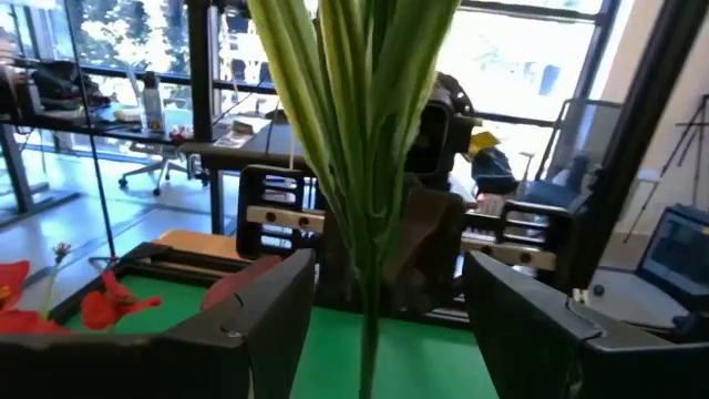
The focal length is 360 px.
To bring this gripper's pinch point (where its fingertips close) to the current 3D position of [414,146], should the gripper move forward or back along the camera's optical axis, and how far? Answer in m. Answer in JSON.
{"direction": "forward", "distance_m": 0.103}

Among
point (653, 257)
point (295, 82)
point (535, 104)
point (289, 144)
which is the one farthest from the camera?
point (535, 104)

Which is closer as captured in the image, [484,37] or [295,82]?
[295,82]

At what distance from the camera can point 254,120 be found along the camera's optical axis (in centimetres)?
115.2

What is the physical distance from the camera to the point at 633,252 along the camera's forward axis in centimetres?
282.3

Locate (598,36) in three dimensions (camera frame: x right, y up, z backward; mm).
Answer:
(2030, 1407, -2989)

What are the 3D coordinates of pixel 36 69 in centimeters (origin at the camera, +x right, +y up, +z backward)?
(-182.9, 76.0, -201.9)

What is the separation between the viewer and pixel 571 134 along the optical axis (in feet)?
8.61

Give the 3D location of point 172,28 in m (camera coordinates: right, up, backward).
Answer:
(-1.603, 1.510, -3.070)

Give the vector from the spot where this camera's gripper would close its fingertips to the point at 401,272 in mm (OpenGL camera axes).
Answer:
(7, -7, -27)

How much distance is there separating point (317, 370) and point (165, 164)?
135.21 inches

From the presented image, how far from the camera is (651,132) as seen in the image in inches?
17.34

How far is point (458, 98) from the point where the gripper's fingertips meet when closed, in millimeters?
168

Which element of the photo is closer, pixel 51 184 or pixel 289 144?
pixel 289 144

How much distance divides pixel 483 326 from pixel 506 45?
368.2 centimetres

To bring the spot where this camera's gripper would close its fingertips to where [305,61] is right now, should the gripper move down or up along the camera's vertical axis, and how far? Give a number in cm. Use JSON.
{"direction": "up", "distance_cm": 5.9}

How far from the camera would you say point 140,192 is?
3081 millimetres

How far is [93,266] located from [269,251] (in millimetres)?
2407

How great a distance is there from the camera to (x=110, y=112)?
2.09 meters

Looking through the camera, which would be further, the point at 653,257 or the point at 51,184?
the point at 51,184

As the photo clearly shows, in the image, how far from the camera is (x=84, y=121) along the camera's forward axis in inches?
72.21

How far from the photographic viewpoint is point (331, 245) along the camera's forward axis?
7.80 inches

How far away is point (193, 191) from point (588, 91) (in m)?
3.54

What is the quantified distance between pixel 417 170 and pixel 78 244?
109.66 inches

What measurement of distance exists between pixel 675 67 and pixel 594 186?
6.29 inches

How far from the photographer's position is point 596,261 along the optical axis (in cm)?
51.0

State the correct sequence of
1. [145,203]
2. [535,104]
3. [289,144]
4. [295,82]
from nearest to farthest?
[295,82]
[289,144]
[145,203]
[535,104]
